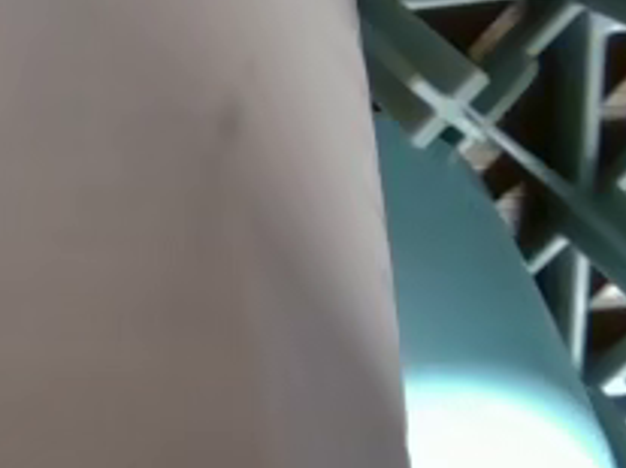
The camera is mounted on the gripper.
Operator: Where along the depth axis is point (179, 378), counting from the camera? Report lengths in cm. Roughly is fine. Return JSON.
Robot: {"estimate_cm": 7}
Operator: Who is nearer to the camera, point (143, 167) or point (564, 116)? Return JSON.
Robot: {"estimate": "point (143, 167)"}
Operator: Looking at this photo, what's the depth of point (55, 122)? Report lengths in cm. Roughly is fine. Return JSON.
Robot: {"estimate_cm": 7}
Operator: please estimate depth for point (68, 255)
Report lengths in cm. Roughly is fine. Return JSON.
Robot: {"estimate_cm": 7}
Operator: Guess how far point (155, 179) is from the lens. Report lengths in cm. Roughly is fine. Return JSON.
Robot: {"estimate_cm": 7}
